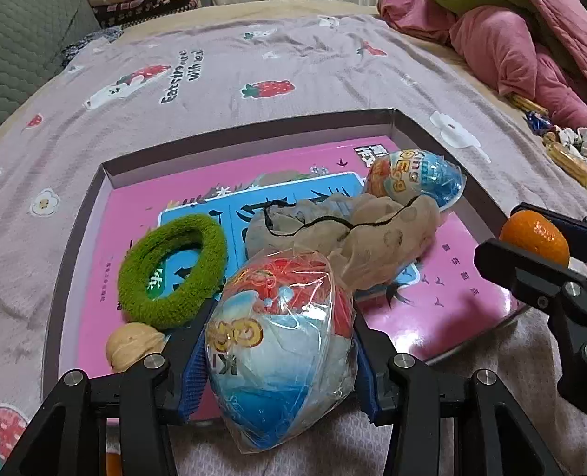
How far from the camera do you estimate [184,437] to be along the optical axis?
0.12 m

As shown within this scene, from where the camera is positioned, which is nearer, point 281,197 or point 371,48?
point 281,197

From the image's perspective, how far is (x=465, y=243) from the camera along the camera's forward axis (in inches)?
7.21

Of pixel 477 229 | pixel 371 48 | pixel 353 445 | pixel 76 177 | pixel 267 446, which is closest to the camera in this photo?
pixel 267 446

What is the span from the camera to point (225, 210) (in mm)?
215

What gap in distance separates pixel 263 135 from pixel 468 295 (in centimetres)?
21.6

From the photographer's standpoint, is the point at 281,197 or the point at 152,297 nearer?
the point at 152,297

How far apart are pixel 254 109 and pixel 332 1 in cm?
140.5

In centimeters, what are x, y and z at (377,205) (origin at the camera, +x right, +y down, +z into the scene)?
(4.3, -1.6, 14.0)

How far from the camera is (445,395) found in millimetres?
65

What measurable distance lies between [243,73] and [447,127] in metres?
0.31

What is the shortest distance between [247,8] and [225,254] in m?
1.29

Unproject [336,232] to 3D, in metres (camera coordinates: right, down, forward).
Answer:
(0.020, -0.003, 0.135)

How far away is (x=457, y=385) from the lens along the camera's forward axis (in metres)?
0.07

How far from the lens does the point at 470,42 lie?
45.4 cm

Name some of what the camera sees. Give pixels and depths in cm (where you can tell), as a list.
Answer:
- mauve strawberry-print sheet (286, 66): 41.6 cm
- crumpled pink quilt (566, 66)

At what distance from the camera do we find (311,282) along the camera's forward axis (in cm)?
8.6

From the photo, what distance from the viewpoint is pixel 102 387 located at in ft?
0.20
